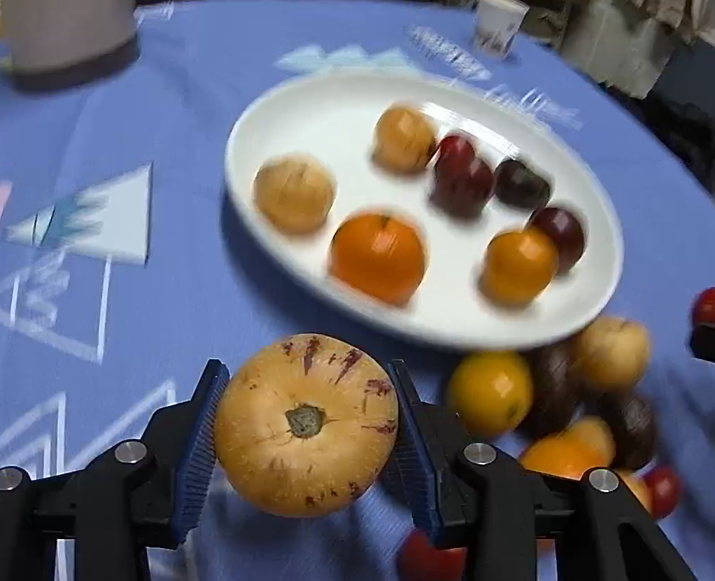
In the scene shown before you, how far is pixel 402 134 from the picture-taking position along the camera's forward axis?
0.260 m

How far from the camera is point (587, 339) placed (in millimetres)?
192

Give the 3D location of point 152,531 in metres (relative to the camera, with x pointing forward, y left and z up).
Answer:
(0.062, 0.035, -0.044)

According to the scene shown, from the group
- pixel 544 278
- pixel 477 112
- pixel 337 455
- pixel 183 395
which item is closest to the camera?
pixel 337 455

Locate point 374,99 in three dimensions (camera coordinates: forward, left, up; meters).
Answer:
(0.323, -0.017, 0.153)

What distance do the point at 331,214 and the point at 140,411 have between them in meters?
0.150

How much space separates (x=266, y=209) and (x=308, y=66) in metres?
0.263

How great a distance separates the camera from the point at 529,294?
0.211 meters

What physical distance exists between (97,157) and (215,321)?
17.7 centimetres

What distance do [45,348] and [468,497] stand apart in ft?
0.646

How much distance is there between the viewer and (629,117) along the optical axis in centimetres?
48.0

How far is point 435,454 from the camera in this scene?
0.275 ft

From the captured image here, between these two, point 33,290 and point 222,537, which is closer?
point 222,537

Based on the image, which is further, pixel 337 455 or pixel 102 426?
pixel 102 426

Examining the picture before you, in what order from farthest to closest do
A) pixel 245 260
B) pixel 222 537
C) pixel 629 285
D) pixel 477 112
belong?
pixel 477 112, pixel 629 285, pixel 245 260, pixel 222 537

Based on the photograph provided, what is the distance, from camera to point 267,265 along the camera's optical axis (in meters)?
0.226

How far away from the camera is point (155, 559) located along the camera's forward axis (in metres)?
0.126

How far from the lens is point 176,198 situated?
0.247 meters

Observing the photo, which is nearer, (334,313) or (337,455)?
(337,455)

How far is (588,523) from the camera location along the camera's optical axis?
2.51 inches

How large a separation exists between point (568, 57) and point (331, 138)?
5.988ft

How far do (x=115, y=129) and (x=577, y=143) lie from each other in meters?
0.438

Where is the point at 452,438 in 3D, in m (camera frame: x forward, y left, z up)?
(0.090, -0.021, -0.033)
